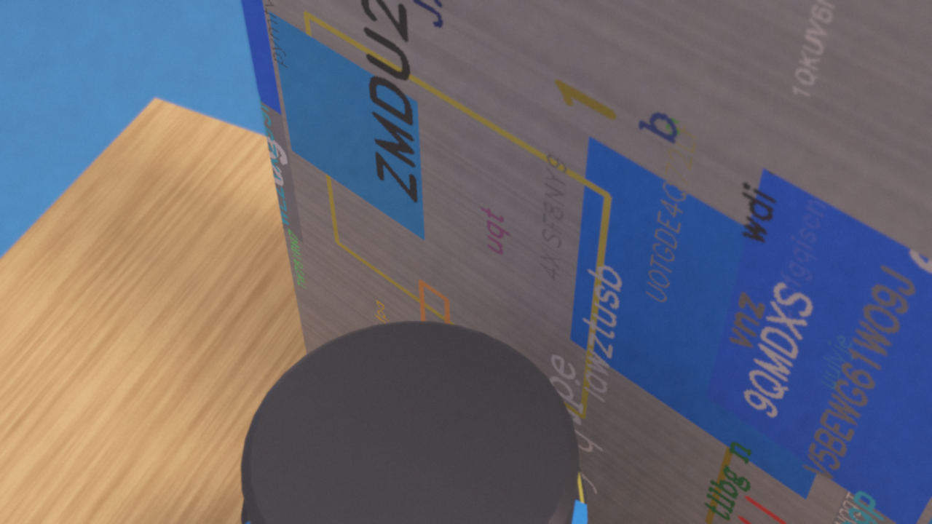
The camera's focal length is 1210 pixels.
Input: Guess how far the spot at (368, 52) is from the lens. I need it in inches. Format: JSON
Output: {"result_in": 9.9}
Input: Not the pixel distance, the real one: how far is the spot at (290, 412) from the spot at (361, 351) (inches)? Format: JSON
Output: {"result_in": 0.7}
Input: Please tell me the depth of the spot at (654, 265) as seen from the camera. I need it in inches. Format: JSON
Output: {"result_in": 8.9}
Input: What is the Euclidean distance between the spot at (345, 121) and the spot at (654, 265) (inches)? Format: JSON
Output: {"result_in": 3.4}
